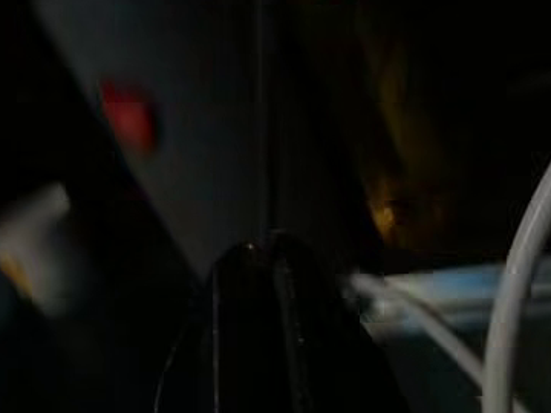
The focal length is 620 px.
Range to point (31, 277)? Answer in a sentence.
Its depth is about 555 mm.

Which lies at a shorter distance from the camera: point (58, 11) or point (398, 221)? Tell me briefly.
Point (58, 11), it seems.

Distance of point (161, 87) from the lens? Tell me briefly.
331 mm or so.

Does the gap between the lens and point (446, 221) exceed 1000 mm? Write 1 for yes and 0 for no.
0

Can you see whether point (365, 294) or point (166, 153) is farther from the camera? Tell me briefly.
Probably point (365, 294).

Could you tell me how far apart point (31, 277) and point (58, 11) really are? Tell me briefly.
Roughly 310 mm.

